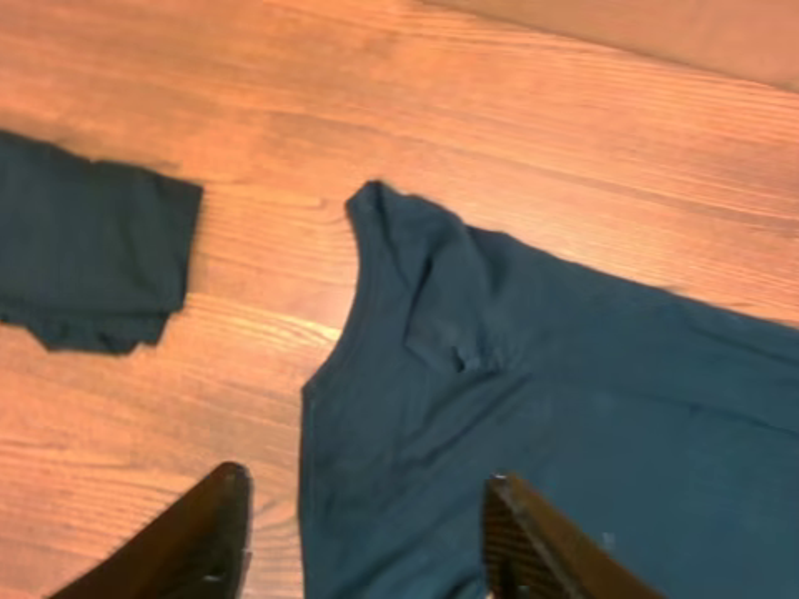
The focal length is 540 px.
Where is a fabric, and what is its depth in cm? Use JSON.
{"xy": [49, 232], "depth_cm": 46.0}
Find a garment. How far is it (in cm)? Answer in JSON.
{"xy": [696, 423], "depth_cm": 51.0}
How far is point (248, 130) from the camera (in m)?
0.553
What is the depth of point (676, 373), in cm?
51.9
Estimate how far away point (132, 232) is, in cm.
47.2
